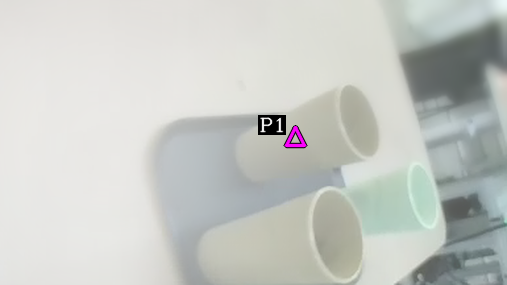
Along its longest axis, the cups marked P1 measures 17.1 cm.
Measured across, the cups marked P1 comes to 7.5 cm.
